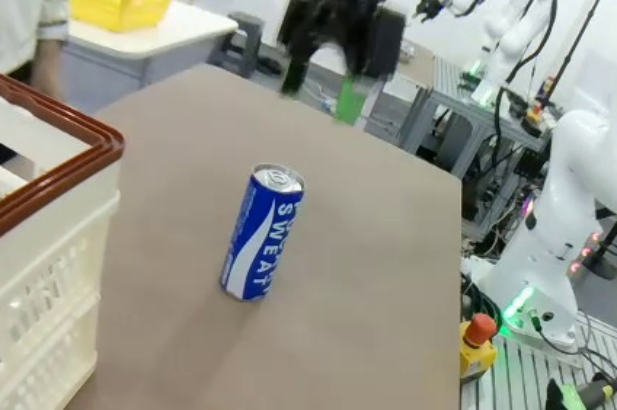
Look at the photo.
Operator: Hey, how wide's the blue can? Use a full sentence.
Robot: Measured across, the blue can comes to 49 mm.
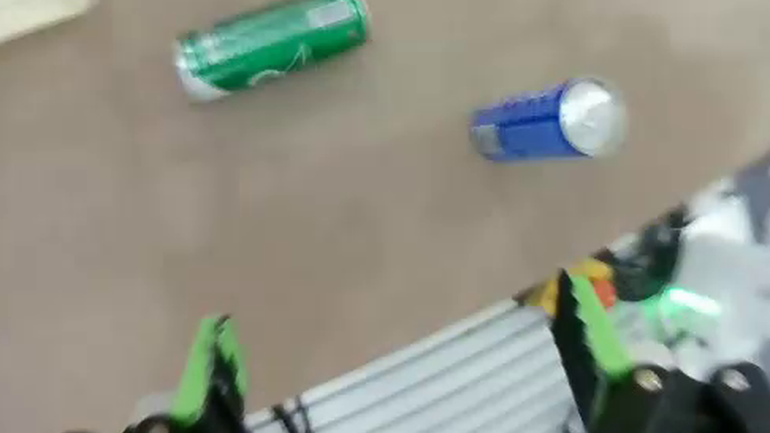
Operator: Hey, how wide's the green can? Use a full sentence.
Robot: Measured across, the green can comes to 49 mm.
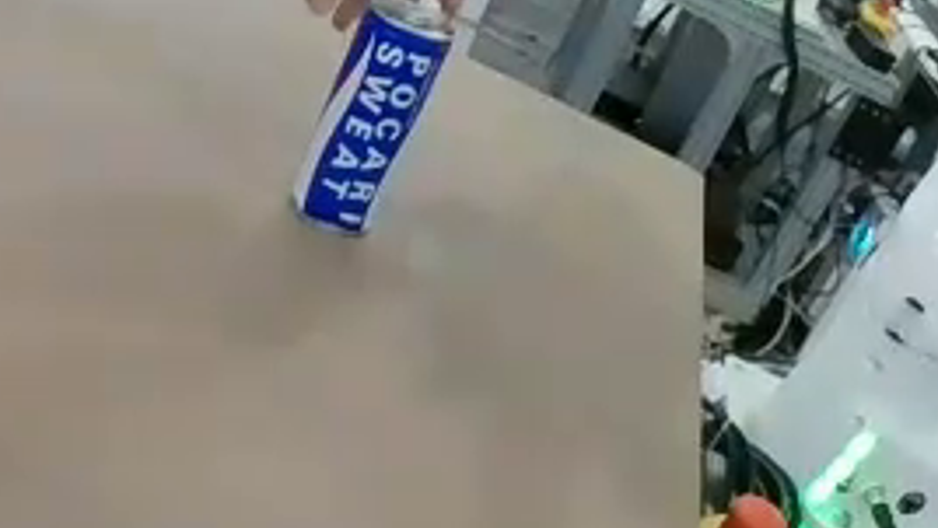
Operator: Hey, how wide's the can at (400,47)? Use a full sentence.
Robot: Measured across, the can at (400,47) comes to 50 mm.
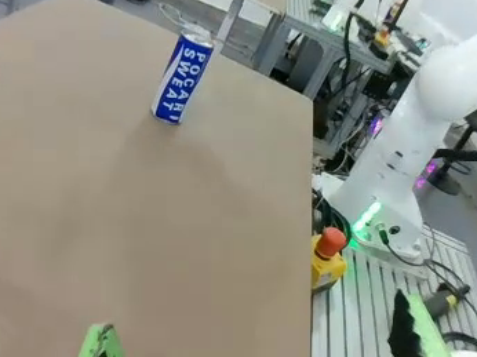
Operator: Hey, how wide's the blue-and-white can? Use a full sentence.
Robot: Measured across, the blue-and-white can comes to 51 mm.
